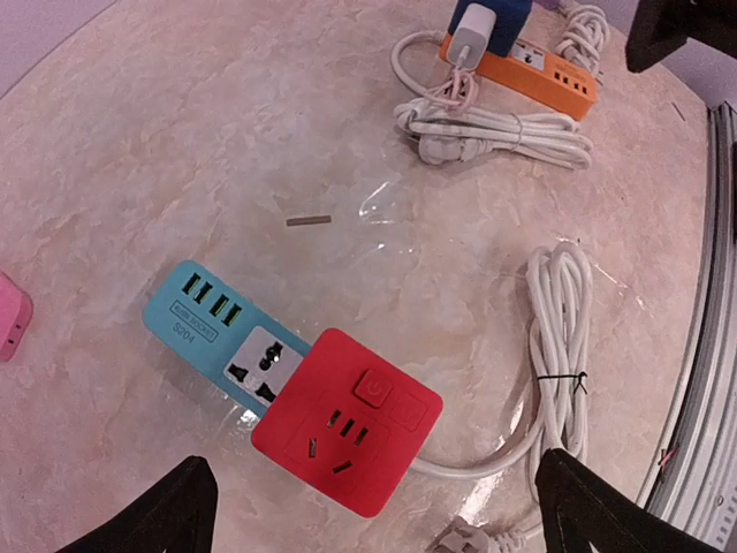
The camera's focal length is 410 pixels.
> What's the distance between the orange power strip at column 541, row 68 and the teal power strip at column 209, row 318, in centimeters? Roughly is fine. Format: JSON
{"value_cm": 35}
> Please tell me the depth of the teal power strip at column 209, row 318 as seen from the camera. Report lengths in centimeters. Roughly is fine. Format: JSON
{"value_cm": 21}
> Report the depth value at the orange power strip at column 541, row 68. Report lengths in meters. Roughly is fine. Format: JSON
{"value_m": 0.33}
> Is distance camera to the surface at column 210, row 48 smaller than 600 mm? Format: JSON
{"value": true}
